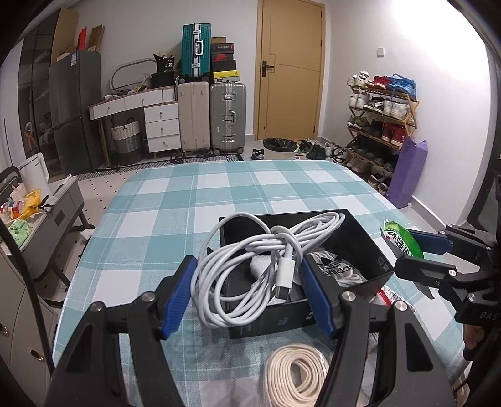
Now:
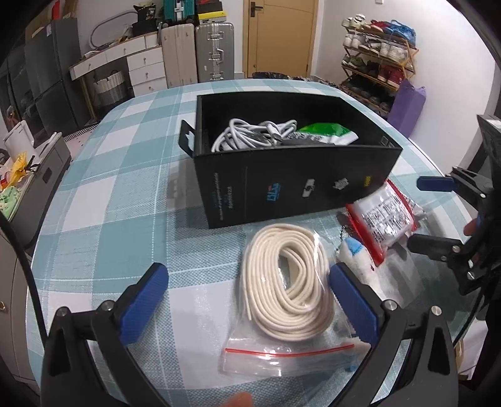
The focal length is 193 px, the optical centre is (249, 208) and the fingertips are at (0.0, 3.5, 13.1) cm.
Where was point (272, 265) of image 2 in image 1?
[286, 373]
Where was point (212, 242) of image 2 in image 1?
[233, 349]
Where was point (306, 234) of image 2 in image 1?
[312, 352]
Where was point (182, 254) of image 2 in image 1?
[208, 357]
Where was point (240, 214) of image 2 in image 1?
[256, 332]
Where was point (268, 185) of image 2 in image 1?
[279, 319]
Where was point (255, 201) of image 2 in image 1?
[269, 326]
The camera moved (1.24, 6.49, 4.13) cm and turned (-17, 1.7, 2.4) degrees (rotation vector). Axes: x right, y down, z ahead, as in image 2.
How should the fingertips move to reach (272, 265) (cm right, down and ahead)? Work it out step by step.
Same point in image 1: (286, 373)
Lens distortion: too large to triangulate
Depth: about 11.4 cm
Right of the camera = (x - centre x) * depth / focal length = (272 - 249) * 11.4 / 193 = 1.4 cm
Down from the camera = (y - centre y) * depth / focal length = (265 - 208) * 11.4 / 193 = 3.4 cm
From the fingertips = (right, down, depth) - fingertips = (1.4, 3.4, 11.4) - (0.0, 3.5, 13.1) = (1.4, -0.1, -1.7) cm
Between the fingers? yes
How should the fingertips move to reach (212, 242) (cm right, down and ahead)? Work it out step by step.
Same point in image 1: (233, 349)
Lens distortion: too large to triangulate
Depth: about 15.0 cm
Right of the camera = (x - centre x) * depth / focal length = (212 - 249) * 15.0 / 193 = -2.9 cm
Down from the camera = (y - centre y) * depth / focal length = (242 - 208) * 15.0 / 193 = 2.6 cm
From the fingertips = (right, down, depth) - fingertips = (-2.9, 2.6, 15.0) - (0.0, 3.5, 13.1) = (-2.9, -0.9, 1.9) cm
Between the fingers? no
